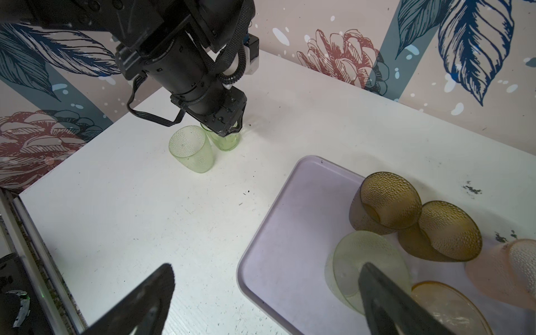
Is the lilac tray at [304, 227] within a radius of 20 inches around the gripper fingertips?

yes

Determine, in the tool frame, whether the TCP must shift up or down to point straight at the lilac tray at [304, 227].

down

